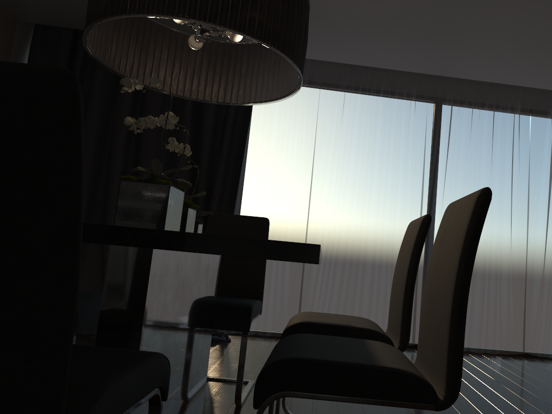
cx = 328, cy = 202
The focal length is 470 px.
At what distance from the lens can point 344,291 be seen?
4462 mm

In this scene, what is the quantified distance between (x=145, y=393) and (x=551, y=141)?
187 inches

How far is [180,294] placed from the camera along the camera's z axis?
159 centimetres

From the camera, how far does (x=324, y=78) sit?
185 inches

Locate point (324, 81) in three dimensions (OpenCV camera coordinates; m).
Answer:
(-0.04, -1.20, 4.69)

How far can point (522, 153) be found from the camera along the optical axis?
482cm

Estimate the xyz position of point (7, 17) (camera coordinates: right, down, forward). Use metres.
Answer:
(-2.62, -1.51, 3.88)

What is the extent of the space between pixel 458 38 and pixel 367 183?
158 cm

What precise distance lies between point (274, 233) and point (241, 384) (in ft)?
7.44

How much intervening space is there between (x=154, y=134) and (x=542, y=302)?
158 inches

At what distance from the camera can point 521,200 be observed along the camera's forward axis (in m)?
4.77

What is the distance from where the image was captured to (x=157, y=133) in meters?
4.27

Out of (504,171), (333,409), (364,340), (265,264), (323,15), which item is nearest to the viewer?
(364,340)

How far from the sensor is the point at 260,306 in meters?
2.59

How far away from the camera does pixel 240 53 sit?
1.65 metres

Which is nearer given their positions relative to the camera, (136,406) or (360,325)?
(136,406)

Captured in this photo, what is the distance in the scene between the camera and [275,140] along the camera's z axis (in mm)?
4590

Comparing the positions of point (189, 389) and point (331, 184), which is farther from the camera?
point (331, 184)

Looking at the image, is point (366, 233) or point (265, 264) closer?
point (265, 264)

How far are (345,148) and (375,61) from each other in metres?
0.88

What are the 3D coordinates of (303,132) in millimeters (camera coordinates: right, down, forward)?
(-235, -676, 4585)

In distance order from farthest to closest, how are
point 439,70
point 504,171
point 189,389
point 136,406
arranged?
point 504,171 → point 439,70 → point 189,389 → point 136,406

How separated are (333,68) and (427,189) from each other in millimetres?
1514
